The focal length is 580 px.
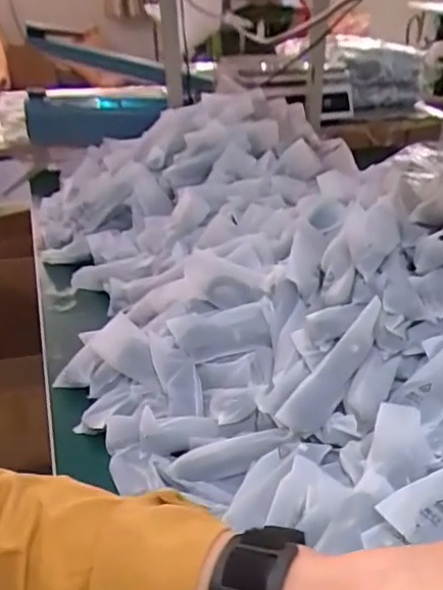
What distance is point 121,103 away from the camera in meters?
1.52

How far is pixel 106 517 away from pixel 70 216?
36.85 inches

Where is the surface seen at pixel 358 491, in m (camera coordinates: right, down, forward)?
(0.112, 0.160, 0.449)

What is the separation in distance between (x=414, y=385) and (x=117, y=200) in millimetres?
741

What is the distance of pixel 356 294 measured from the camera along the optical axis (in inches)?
24.78

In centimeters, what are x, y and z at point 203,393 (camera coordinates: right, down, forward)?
(-2.0, 11.4, 66.6)

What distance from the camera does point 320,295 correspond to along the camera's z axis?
2.127 feet

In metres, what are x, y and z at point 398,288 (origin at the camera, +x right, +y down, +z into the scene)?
(0.188, -0.006, 0.616)

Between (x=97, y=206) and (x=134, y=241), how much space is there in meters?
0.11

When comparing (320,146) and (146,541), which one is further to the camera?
(320,146)

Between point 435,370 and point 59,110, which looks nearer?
point 435,370

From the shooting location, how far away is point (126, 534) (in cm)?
26.3

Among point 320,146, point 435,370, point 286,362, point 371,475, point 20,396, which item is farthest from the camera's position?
point 20,396

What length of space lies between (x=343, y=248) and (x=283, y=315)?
100mm

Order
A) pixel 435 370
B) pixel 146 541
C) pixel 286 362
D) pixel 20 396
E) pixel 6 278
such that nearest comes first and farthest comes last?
pixel 146 541, pixel 435 370, pixel 286 362, pixel 20 396, pixel 6 278

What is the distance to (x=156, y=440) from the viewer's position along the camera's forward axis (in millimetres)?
595

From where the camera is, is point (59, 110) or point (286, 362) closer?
point (286, 362)

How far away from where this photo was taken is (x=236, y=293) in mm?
699

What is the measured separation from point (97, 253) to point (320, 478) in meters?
0.69

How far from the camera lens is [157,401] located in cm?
67.7

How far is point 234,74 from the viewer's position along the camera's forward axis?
5.306ft

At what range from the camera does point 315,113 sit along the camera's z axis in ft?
4.97

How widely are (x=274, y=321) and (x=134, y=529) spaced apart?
428mm
